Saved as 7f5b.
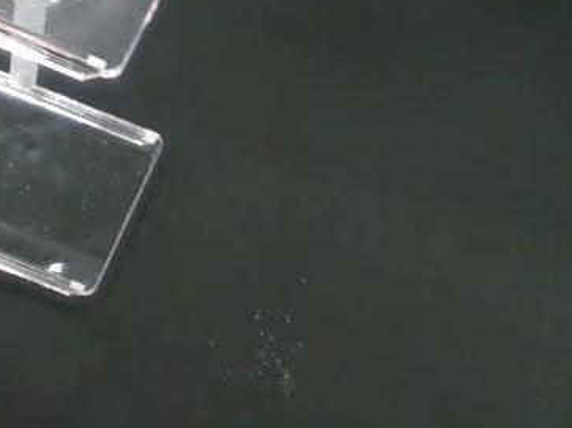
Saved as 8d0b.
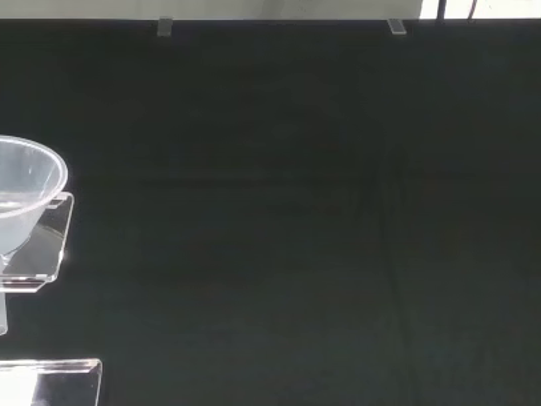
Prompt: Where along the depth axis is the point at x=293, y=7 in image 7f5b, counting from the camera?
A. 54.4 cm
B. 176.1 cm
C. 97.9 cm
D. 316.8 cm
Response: A. 54.4 cm

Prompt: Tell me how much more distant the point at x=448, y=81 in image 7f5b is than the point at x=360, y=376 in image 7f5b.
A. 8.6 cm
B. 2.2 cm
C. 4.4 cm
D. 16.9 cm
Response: A. 8.6 cm

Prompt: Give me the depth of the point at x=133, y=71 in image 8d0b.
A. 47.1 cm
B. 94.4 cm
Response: B. 94.4 cm

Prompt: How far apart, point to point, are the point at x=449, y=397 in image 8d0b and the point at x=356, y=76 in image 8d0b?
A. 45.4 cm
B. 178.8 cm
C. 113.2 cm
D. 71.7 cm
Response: A. 45.4 cm

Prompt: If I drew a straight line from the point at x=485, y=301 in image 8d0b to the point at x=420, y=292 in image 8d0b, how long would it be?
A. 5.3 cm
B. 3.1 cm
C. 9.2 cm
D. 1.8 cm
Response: A. 5.3 cm

